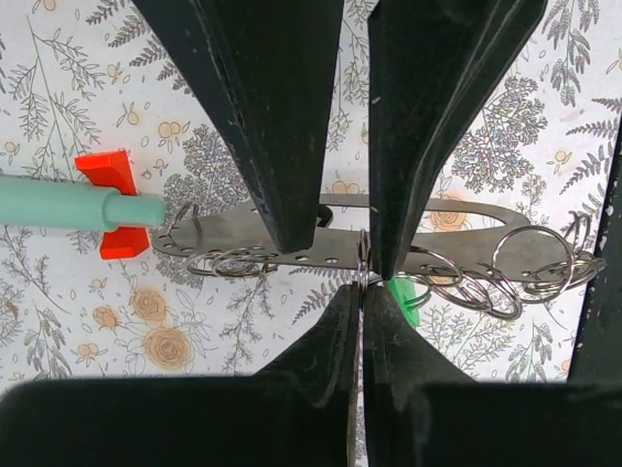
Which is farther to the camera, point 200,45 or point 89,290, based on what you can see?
point 89,290

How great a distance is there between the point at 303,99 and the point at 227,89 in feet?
0.08

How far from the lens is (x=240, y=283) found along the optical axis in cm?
38.5

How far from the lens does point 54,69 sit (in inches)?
14.08

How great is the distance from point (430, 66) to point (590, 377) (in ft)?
1.29

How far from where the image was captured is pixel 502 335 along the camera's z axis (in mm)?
366

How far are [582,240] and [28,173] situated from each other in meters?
0.42

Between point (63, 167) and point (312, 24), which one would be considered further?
point (63, 167)

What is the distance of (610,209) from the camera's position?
0.33 meters

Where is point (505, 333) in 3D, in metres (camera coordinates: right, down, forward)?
(0.158, 0.082, 0.366)

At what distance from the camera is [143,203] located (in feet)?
1.14

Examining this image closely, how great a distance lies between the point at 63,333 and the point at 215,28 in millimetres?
407

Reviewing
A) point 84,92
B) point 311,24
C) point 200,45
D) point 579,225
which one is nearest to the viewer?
point 200,45

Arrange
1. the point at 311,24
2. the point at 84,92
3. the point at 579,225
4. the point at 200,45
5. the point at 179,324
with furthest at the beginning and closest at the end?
the point at 179,324 → the point at 84,92 → the point at 579,225 → the point at 311,24 → the point at 200,45

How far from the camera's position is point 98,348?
1.382ft

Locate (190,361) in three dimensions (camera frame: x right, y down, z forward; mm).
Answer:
(-99, 107, 413)

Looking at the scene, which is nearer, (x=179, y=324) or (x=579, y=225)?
(x=579, y=225)

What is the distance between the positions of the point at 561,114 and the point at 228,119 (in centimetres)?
29.7

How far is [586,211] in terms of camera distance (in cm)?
32.9

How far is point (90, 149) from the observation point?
1.219 ft

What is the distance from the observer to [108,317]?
0.41m

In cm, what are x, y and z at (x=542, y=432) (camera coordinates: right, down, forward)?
(1.5, 1.3, 2.9)

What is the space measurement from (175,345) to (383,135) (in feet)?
1.20
